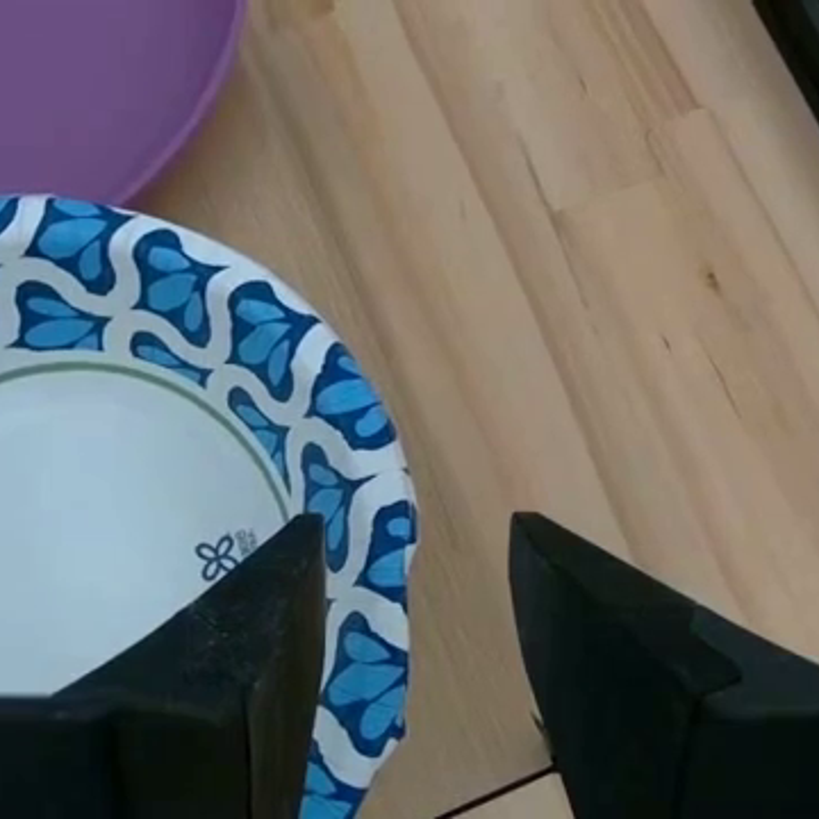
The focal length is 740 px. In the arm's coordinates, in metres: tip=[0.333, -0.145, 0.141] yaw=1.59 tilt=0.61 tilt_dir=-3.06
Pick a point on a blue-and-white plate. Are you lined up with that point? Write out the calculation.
Blue-and-white plate: at (23, 547)
Spot straight below the gripper: (414, 560)
Error right in the image ≈ -0.100 m
Error up in the image ≈ 0.005 m
Image right, in the arm's axes = (cos(yaw), sin(yaw)) = (cos(1.59), sin(1.59)) = (-0.019, 1.000)
Image up, in the arm's axes = (-sin(yaw), cos(yaw)) = (-1.000, -0.019)
Move = error right × image right + error up × image up = -0.100 × (-0.019, 1.000) + 0.005 × (-1.000, -0.019) = (-0.003, -0.100) m
Goal = tip + move = (0.333, -0.145) + (-0.003, -0.100) = (0.330, -0.245) m
Distance to move = √((-0.003)² + (-0.100)²) = 0.100 m
Lined up (within 0.02 m)? 0.100 ≥ 0.02, so no
